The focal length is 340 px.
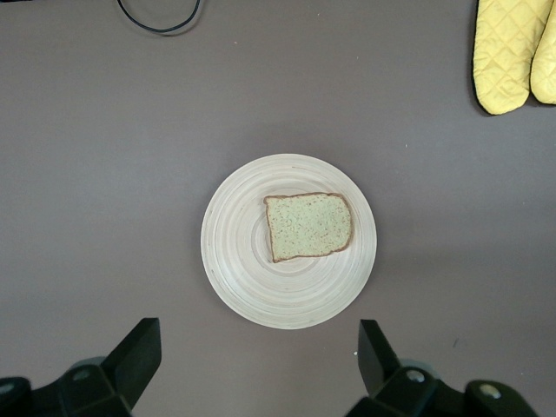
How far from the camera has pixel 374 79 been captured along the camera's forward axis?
59.9cm

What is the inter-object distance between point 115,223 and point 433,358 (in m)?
0.642

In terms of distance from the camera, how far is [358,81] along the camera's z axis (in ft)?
1.967

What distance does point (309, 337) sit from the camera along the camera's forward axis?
632 mm

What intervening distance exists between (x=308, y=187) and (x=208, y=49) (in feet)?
0.999

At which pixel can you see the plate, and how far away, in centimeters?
(252,287), 60.0 centimeters

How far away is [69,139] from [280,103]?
1.263ft

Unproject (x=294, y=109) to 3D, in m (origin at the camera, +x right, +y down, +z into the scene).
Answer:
(0.024, -0.184, 0.604)

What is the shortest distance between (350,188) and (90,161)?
468mm

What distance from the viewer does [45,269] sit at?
0.616 metres

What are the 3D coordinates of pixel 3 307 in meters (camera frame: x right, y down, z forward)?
(-0.513, 0.178, 0.620)

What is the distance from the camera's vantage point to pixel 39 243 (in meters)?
0.613

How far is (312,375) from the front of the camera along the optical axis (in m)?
0.634

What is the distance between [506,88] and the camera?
1.907 ft

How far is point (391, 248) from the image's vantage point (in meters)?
0.620
